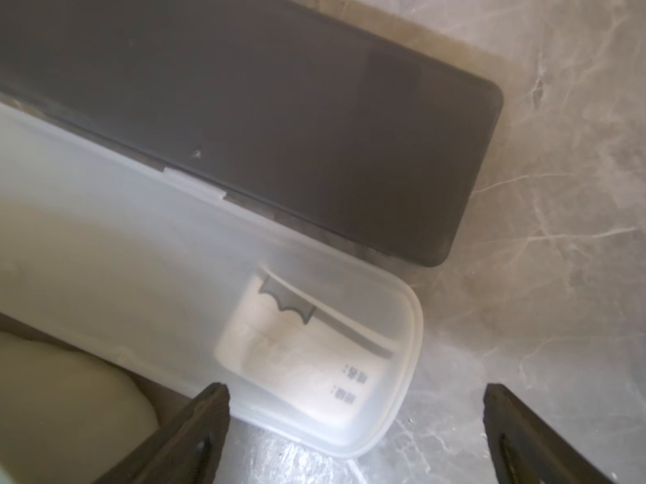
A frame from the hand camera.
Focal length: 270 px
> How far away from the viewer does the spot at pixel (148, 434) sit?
12.5 centimeters
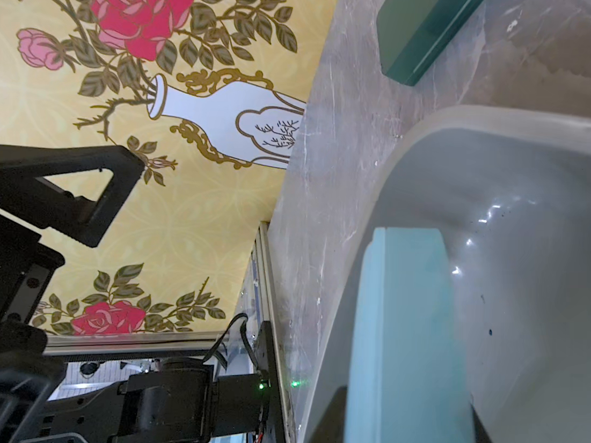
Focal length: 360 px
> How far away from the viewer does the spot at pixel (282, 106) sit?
62.0 centimeters
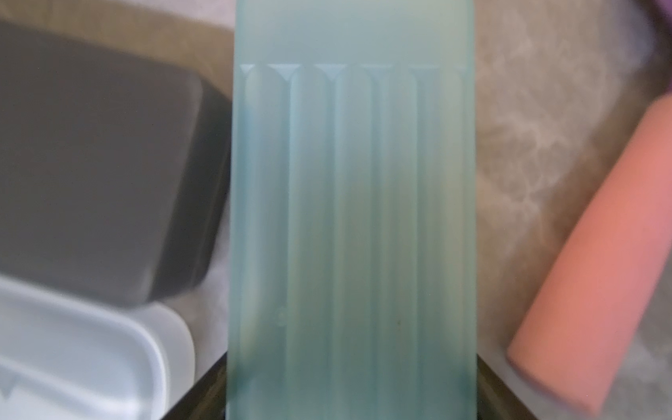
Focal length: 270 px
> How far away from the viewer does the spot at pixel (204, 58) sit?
10.9 centimeters
